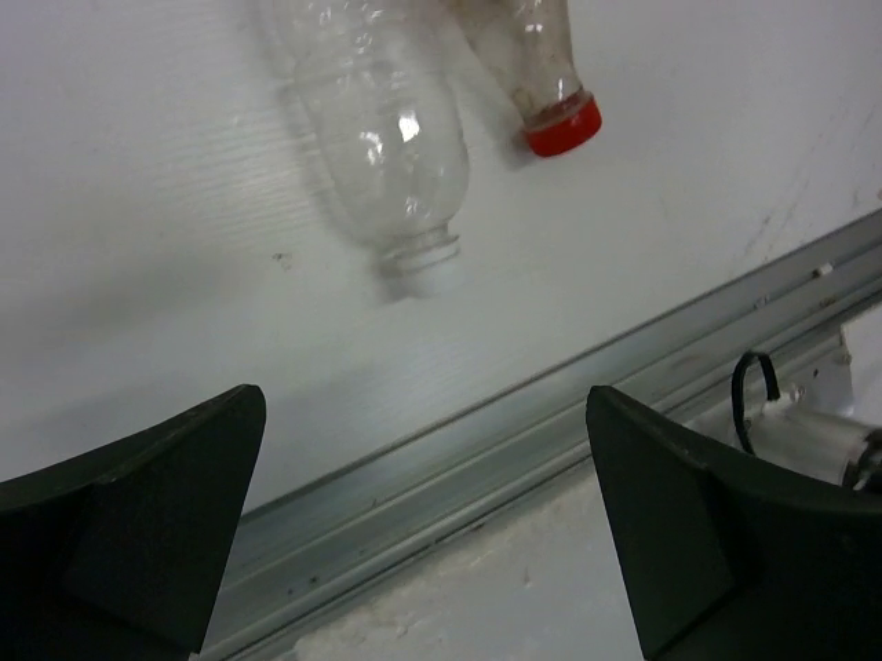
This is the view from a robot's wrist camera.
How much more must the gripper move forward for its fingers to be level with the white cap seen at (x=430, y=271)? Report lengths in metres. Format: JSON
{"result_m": 0.096}
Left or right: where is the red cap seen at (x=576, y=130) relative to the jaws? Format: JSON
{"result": "right"}
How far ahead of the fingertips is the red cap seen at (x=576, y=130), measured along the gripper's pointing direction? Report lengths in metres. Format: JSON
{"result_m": 0.168}
